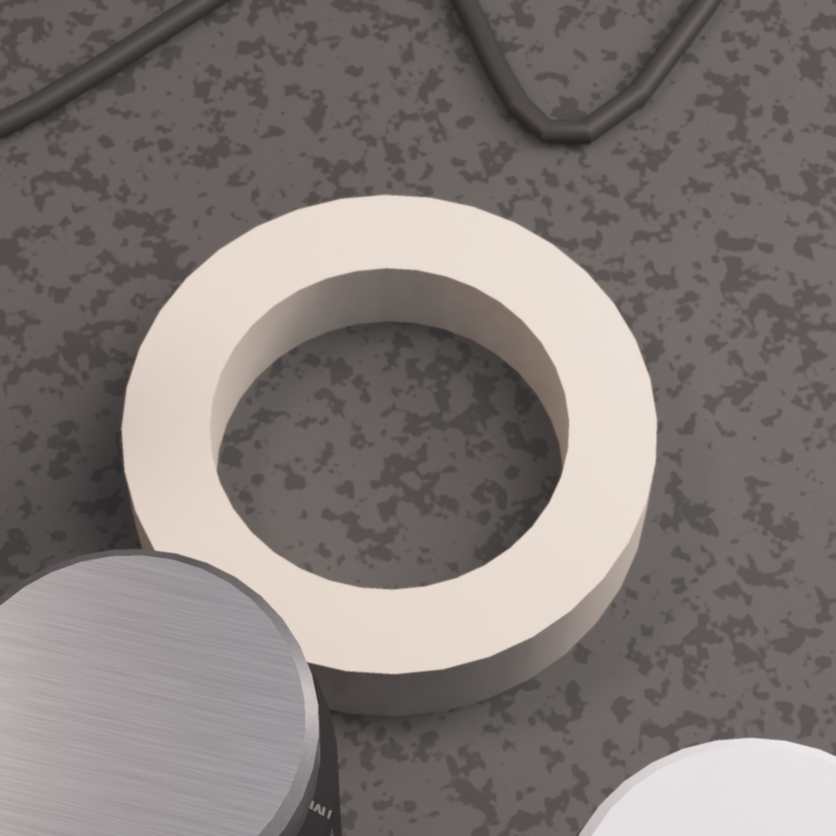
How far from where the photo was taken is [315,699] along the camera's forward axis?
1.436 ft

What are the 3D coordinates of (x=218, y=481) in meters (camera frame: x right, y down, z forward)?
(-0.042, 0.013, 0.589)

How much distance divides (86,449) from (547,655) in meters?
0.11

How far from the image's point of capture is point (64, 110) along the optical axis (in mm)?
659

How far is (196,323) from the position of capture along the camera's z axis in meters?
0.61

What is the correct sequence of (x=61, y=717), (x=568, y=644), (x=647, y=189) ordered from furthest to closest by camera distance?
(x=647, y=189) > (x=568, y=644) > (x=61, y=717)

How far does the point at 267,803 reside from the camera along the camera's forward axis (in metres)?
0.43

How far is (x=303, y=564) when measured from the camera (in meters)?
0.61

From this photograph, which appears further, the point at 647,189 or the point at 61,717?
the point at 647,189

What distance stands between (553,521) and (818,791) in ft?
0.48

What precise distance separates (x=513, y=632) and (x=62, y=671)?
15.6 centimetres

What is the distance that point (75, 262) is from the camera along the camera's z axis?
0.64 m

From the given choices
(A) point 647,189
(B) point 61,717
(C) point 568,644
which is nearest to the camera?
(B) point 61,717

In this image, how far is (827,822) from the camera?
1.462 ft

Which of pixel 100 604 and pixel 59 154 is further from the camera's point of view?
pixel 59 154

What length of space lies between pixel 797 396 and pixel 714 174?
0.06 meters

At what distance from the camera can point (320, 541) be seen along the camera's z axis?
60.9 centimetres

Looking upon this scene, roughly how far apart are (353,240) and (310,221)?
1.1cm

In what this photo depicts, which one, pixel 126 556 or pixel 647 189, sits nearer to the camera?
pixel 126 556

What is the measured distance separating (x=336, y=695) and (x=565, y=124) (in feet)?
0.49

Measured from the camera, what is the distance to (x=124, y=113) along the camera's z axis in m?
0.66

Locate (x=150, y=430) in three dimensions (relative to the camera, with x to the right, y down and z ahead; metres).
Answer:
(-0.056, 0.003, 0.594)

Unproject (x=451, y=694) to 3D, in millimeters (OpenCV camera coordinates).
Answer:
(7, 57, 585)
